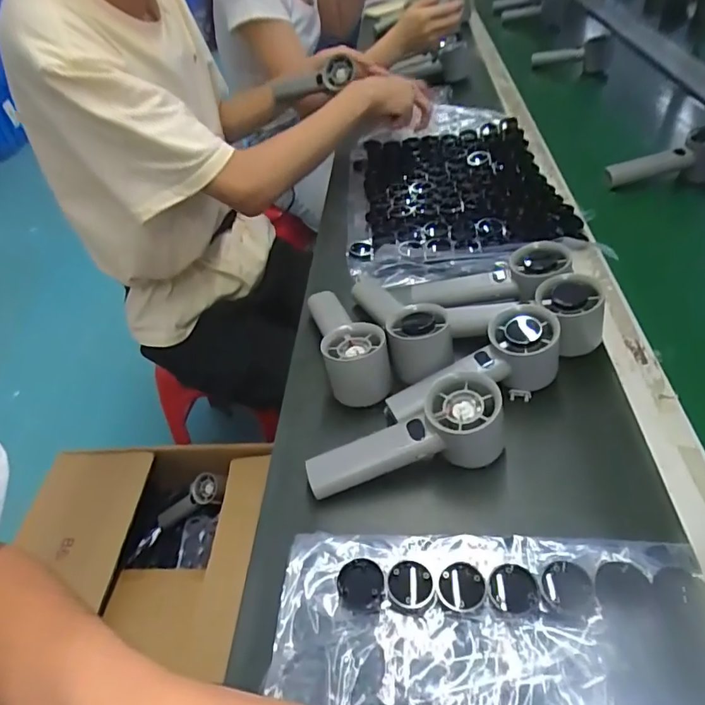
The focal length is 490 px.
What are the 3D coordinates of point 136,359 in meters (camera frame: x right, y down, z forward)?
(-1.143, 0.038, 2.608)

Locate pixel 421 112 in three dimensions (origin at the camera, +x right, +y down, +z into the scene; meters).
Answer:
(0.119, -0.416, 0.856)

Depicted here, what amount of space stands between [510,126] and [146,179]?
1.914ft

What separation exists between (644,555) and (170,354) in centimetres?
73.2

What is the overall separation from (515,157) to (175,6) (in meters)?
0.565

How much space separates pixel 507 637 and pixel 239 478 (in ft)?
2.386

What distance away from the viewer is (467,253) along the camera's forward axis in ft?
1.834

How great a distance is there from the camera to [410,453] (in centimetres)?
37.4

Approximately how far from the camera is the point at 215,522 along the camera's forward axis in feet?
3.072

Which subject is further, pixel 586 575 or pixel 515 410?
pixel 515 410

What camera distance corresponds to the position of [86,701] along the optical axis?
222mm

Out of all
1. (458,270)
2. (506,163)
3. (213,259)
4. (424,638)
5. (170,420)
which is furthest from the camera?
(170,420)

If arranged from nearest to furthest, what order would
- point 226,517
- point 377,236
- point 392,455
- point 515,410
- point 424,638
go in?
point 424,638, point 392,455, point 515,410, point 377,236, point 226,517

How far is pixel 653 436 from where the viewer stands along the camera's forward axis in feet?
1.296

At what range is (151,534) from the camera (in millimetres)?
948

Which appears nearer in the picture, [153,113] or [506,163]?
[153,113]

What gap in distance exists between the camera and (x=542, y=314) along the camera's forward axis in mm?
424

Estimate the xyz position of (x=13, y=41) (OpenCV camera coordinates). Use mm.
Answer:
(-378, -347, 551)

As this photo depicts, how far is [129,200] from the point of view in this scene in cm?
64.7

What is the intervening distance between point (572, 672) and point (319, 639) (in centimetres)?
14.6

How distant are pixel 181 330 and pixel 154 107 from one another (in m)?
0.354

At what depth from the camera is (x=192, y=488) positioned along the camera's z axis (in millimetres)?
941

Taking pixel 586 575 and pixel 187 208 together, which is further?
pixel 187 208
